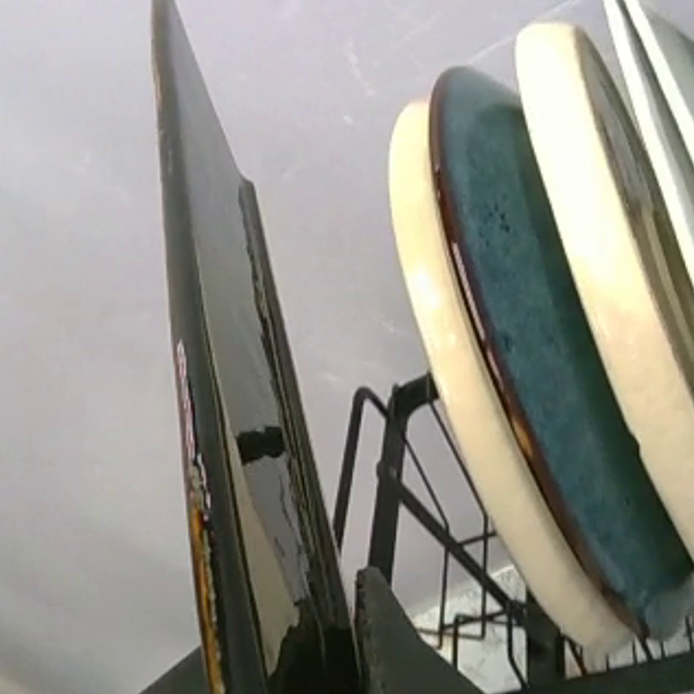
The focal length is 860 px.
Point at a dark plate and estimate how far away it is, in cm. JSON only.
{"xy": [533, 333], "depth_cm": 22.3}
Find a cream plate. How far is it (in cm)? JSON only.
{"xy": [611, 220], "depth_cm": 20.8}
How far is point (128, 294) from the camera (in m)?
0.57
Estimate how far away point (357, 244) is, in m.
0.55
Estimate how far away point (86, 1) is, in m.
0.46
